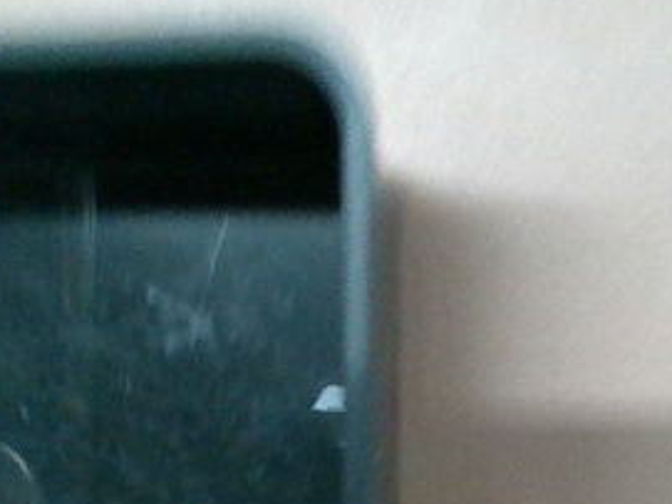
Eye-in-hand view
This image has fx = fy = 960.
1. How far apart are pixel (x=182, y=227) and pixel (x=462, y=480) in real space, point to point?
9.8 cm
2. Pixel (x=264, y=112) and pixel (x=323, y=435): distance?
9.2 cm
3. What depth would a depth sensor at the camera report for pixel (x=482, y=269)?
24.2 cm
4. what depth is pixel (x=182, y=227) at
25.4 cm
